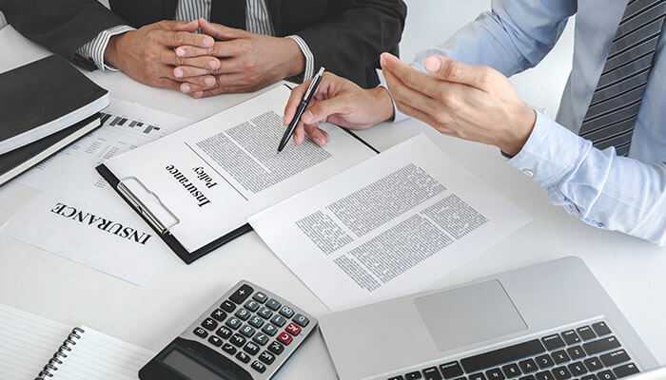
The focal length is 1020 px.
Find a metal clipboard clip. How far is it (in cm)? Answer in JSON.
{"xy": [147, 204], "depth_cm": 120.0}
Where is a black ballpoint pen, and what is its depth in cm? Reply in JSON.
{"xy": [302, 108], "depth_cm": 128.5}
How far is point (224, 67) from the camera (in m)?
1.394
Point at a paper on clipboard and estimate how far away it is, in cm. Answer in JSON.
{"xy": [225, 172], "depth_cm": 124.9}
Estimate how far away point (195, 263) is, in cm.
114.8
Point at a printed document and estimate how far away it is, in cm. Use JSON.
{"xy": [387, 226], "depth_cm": 118.4}
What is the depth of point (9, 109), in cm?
126.5
